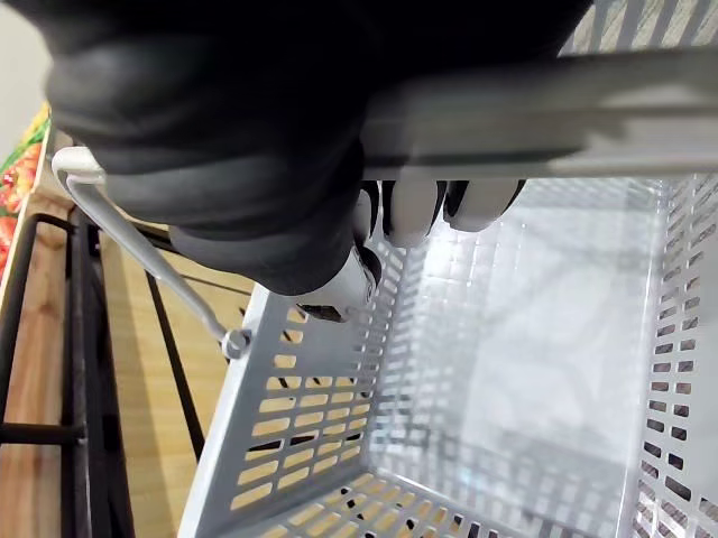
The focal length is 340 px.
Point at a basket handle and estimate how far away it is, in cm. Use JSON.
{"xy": [628, 101], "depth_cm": 5.4}
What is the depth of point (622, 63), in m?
0.05
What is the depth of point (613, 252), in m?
0.28
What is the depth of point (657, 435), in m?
0.22
